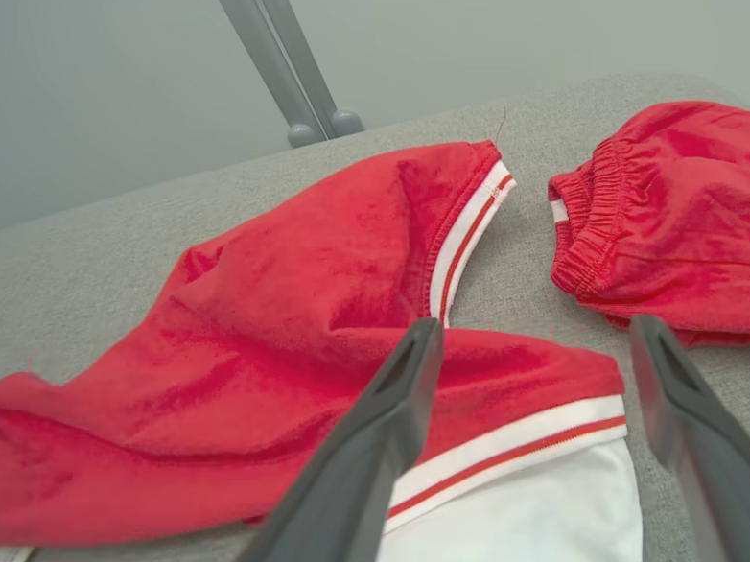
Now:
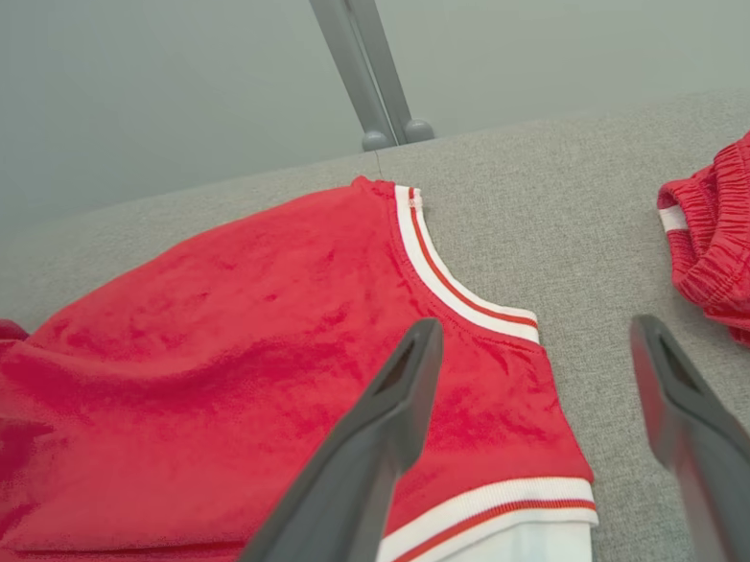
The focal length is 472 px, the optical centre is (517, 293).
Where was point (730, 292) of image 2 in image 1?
[593, 282]
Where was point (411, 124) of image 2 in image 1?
[338, 114]
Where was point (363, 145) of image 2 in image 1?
[290, 139]
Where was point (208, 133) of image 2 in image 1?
[126, 136]
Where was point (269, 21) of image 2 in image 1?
[176, 18]
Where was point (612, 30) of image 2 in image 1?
[530, 12]
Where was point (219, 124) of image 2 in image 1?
[136, 125]
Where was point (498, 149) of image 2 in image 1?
[406, 145]
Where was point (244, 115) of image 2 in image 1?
[161, 115]
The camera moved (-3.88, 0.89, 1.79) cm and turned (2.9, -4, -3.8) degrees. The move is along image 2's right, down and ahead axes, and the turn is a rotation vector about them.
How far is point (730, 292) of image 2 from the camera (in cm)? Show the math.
In image 1: (593, 282)
Lens distortion: small
Without the rotation = (593, 282) rotated by (-2.9, 4, 3.8) degrees = (627, 312)
Parallax in x = 627 − 730 = -103 px
Pixels from centre = 627 − 517 = 110 px
Depth = (focal length × move right − pixels from centre × move ahead) ÷ parallax = (472 × (-3.88) − 110 × 1.79) ÷ (-103) = (-1831.36 − 196.9) ÷ (-103) = -2028.26 ÷ (-103) = 19.7 cm
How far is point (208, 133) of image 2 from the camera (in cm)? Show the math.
In image 1: (126, 136)
Lens distortion: too large to triangulate
Estimated depth ≈ 62.3 cm
